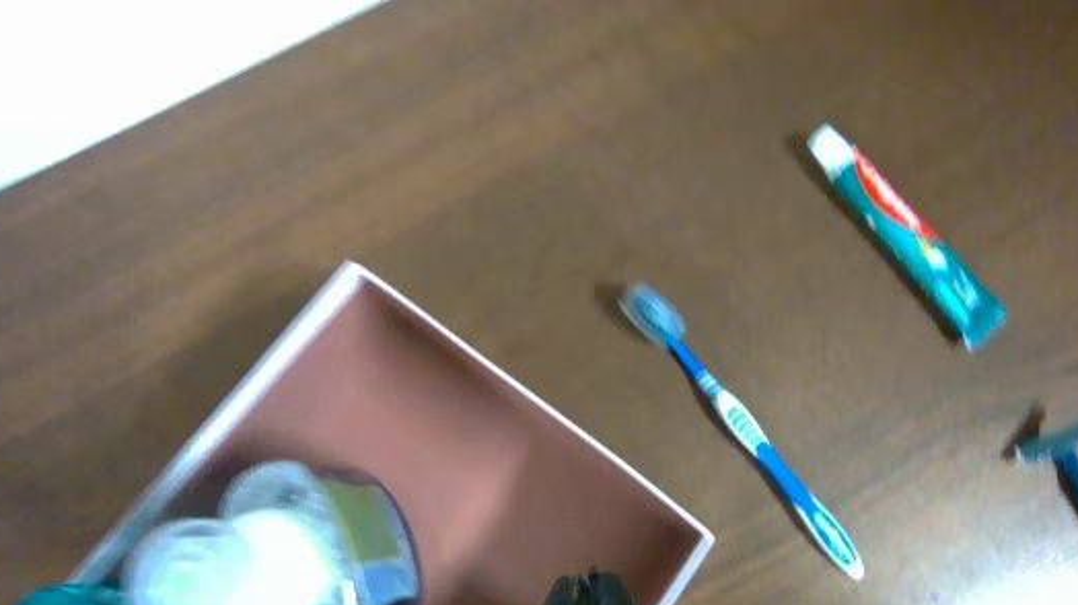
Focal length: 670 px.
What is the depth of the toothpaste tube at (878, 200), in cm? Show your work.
True size ~ 14.9 cm
Edges: (819, 128), (990, 334)
Size in the image = sqrt((990 - 819)**2 + (334 - 128)**2) = 268 px
Distance = focal length * true size / size in the image = 670 * 14.9 / 268 = 37.2 cm
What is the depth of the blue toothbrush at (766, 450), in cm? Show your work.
True size ~ 18.9 cm
Edges: (630, 289), (863, 566)
Size in the image = sqrt((863 - 630)**2 + (566 - 289)**2) = 362 px
Distance = focal length * true size / size in the image = 670 * 18.9 / 362 = 35.0 cm
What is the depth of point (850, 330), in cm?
37.5
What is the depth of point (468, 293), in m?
0.382
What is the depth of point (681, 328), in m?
0.363
